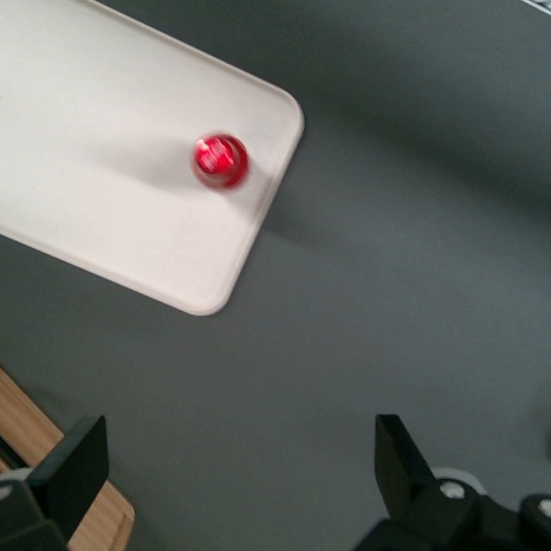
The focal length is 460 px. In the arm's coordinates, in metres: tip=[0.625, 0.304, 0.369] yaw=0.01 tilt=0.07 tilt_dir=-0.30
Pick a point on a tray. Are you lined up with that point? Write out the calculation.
Tray: pixel (58, 138)
Spot straight below the gripper: (237, 266)
Error right in the image ≈ -0.190 m
Error up in the image ≈ 0.147 m
Image right, in the arm's axes = (cos(yaw), sin(yaw)) = (cos(0.01), sin(0.01)) = (1.000, 0.010)
Image up, in the arm's axes = (-sin(yaw), cos(yaw)) = (-0.010, 1.000)
Move = error right × image right + error up × image up = -0.190 × (1.000, 0.010) + 0.147 × (-0.010, 1.000) = (-0.191, 0.145) m
New position = tip + move = (0.625, 0.304) + (-0.191, 0.145) = (0.434, 0.449) m
Length of the move = √((-0.191)² + 0.145²) = 0.240 m
Lined up (within 0.02 m)? 0.240 ≥ 0.02, so no
